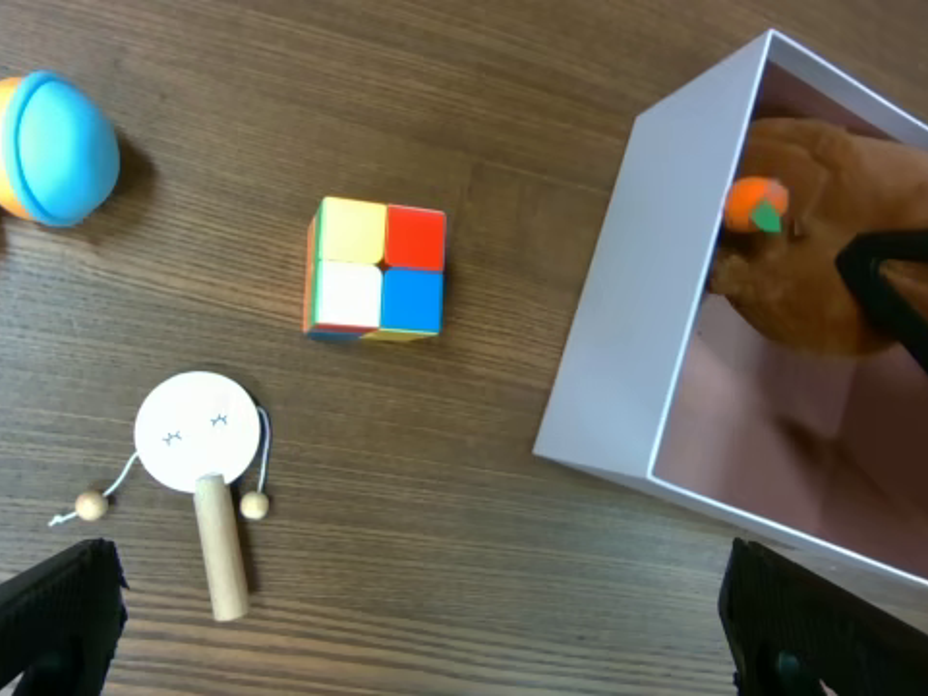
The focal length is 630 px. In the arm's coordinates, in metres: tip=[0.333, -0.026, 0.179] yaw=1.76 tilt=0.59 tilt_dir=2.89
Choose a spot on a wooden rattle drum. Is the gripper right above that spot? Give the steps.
Wooden rattle drum: pixel (198, 418)
Where the gripper would land: (302, 454)
Error right in the picture ≈ -0.045 m
Error up in the picture ≈ 0.017 m
Picture right, in the arm's axes = (cos(yaw), sin(yaw)) = (cos(1.76), sin(1.76)) = (-0.188, 0.982)
Picture up, in the arm's axes = (-sin(yaw), cos(yaw)) = (-0.982, -0.188)
Move = error right × picture right + error up × picture up = -0.045 × (-0.188, 0.982) + 0.017 × (-0.982, -0.188) = (-0.008, -0.047) m
New position = tip + move = (0.333, -0.026) + (-0.008, -0.047) = (0.325, -0.073) m
Distance to move = √((-0.008)² + (-0.047)²) = 0.048 m
Lined up (within 0.02 m)? 0.048 ≥ 0.02, so no
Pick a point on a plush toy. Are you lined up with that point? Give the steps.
Plush toy: pixel (869, 184)
Where the gripper would land: (302, 454)
Error right in the picture ≈ 0.197 m
Error up in the picture ≈ 0.107 m
Picture right, in the arm's axes = (cos(yaw), sin(yaw)) = (cos(1.76), sin(1.76)) = (-0.188, 0.982)
Picture up, in the arm's axes = (-sin(yaw), cos(yaw)) = (-0.982, -0.188)
Move = error right × picture right + error up × picture up = 0.197 × (-0.188, 0.982) + 0.107 × (-0.982, -0.188) = (-0.142, 0.173) m
New position = tip + move = (0.333, -0.026) + (-0.142, 0.173) = (0.191, 0.147) m
Distance to move = √((-0.142)² + 0.173²) = 0.224 m
Lined up (within 0.02 m)? 0.224 ≥ 0.02, so no
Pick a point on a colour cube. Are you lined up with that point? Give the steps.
Colour cube: pixel (374, 242)
Where the gripper would land: (302, 454)
Error right in the picture ≈ 0.021 m
Error up in the picture ≈ 0.087 m
Picture right, in the arm's axes = (cos(yaw), sin(yaw)) = (cos(1.76), sin(1.76)) = (-0.188, 0.982)
Picture up, in the arm's axes = (-sin(yaw), cos(yaw)) = (-0.982, -0.188)
Move = error right × picture right + error up × picture up = 0.021 × (-0.188, 0.982) + 0.087 × (-0.982, -0.188) = (-0.089, 0.004) m
New position = tip + move = (0.333, -0.026) + (-0.089, 0.004) = (0.244, -0.022) m
Distance to move = √((-0.089)² + 0.004²) = 0.089 m
Lined up (within 0.02 m)? 0.089 ≥ 0.02, so no
